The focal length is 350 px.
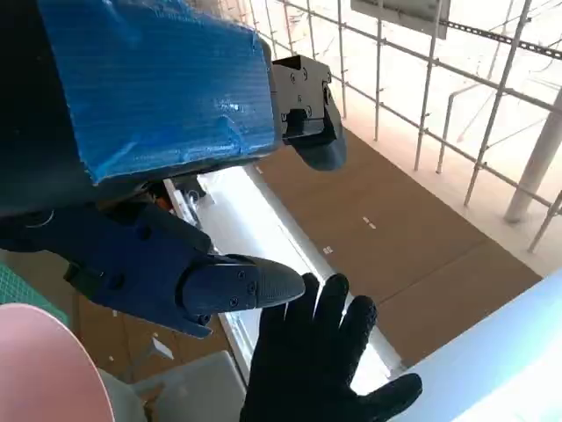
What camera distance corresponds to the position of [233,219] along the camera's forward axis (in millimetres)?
2925

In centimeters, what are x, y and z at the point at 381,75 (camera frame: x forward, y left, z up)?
(341.2, -101.2, 137.3)

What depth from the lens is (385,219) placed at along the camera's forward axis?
88.09 inches

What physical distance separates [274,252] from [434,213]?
1.12 metres

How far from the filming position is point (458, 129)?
285.5 cm

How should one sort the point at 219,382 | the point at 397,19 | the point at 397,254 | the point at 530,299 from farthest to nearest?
the point at 397,19, the point at 397,254, the point at 219,382, the point at 530,299

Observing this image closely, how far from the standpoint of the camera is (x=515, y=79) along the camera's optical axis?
7.956ft

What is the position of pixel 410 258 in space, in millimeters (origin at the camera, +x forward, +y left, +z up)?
(1999, -760, -266)

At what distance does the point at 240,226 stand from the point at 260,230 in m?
0.21

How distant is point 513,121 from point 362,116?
4.761ft

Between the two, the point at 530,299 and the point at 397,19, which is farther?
the point at 397,19

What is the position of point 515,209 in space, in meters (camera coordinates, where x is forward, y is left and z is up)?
(2.387, -1.651, 0.025)

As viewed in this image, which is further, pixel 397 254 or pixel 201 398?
pixel 397 254

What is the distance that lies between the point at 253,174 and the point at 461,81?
1.84m

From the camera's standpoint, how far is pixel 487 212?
8.304 feet

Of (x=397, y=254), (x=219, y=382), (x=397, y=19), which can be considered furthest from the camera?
(x=397, y=19)

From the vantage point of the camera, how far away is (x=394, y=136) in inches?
130.16

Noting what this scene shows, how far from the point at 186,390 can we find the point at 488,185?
255.9 centimetres

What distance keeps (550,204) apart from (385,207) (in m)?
1.07

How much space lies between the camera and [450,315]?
5.686 ft

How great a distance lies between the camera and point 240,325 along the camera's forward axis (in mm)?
2136

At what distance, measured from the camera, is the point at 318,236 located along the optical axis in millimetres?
2286

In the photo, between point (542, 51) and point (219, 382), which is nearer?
point (219, 382)
